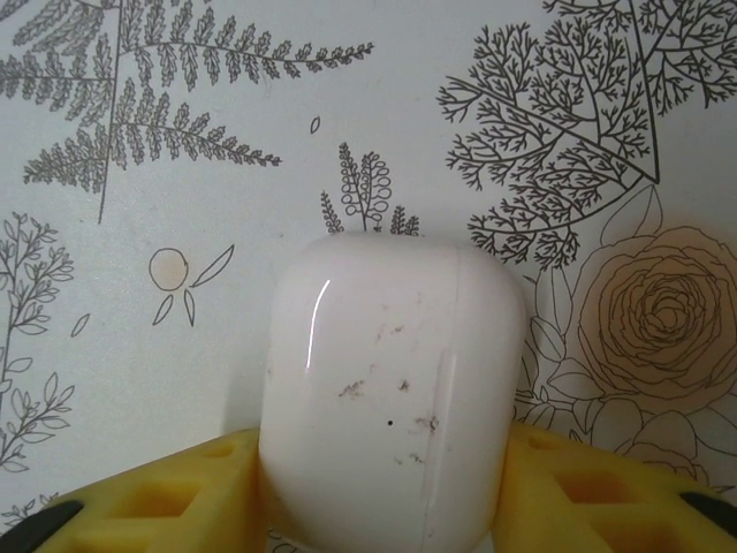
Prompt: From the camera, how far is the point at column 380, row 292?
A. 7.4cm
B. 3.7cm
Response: A

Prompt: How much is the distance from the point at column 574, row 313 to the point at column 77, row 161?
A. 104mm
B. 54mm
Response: A

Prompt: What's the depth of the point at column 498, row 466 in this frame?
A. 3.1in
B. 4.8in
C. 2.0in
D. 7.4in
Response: A

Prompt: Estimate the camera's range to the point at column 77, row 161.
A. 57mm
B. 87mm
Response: B

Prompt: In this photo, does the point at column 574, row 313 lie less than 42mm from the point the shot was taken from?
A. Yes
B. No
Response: B

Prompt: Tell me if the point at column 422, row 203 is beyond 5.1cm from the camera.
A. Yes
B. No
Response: A

